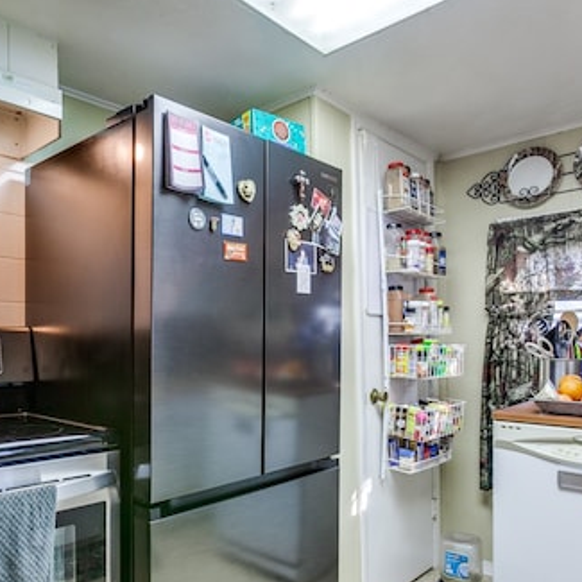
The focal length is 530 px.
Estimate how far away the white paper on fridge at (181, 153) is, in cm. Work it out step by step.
Opposite edges: (183, 115), (184, 193)
Actual size ~ 21.5 cm
Apparent size = sqrt((184 - 183)**2 + (193 - 115)**2) = 78 px
Distance = focal length * actual size / apparent size = 530 * 21.5 / 78 = 146.1 cm
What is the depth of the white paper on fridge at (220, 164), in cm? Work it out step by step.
Opposite edges: (217, 130), (217, 203)
Actual size ~ 21.4 cm
Apparent size = 203 - 130 = 73 px
Distance = focal length * actual size / apparent size = 530 * 21.4 / 73 = 155.4 cm
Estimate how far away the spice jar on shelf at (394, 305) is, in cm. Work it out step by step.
Opposite edges: (395, 285), (395, 325)
Actual size ~ 18.9 cm
Apparent size = 325 - 285 = 40 px
Distance = focal length * actual size / apparent size = 530 * 18.9 / 40 = 250.4 cm
